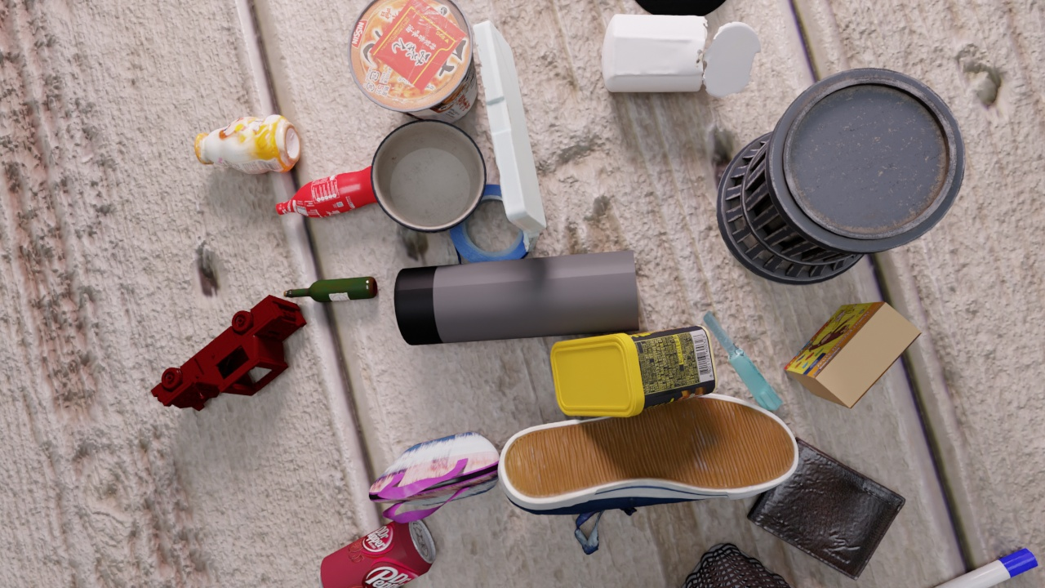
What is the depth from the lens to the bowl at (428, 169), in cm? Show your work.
Edges: (371, 175), (486, 175)
Physical size parallel to the image plane ≈ 12.0 cm
Size in pixels = 486 − 371 = 115 px
Focal length ≈ 750 px
Distance = focal length × physical size / size in pixels = 750 × 12.0 / 115 = 78.3 cm
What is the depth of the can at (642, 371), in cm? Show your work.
Edges: (554, 383), (714, 366)
Physical size parallel to the image plane ≈ 15.4 cm
Size in pixels = √((714 − 554)² + (383 − 366)²) = 161 px
Distance = focal length × physical size / size in pixels = 750 × 15.4 / 161 = 71.7 cm
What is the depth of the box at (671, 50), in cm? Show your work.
Edges: (602, 43), (759, 51)
Physical size parallel to the image plane ≈ 15.8 cm
Size in pixels = √((759 − 602)² + (51 − 43)²) = 157 px
Distance = focal length × physical size / size in pixels = 750 × 15.8 / 157 = 75.5 cm
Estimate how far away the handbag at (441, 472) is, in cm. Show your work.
Edges: (372, 500), (495, 447)
Physical size parallel to the image plane ≈ 13.1 cm
Size in pixels = √((495 − 372)² + (500 − 447)²) = 134 px
Distance = focal length × physical size / size in pixels = 750 × 13.1 / 134 = 73.3 cm
